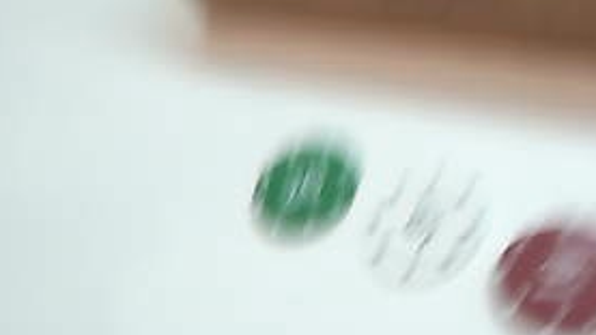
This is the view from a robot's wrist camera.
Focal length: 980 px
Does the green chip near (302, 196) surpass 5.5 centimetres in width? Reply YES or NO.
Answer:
NO
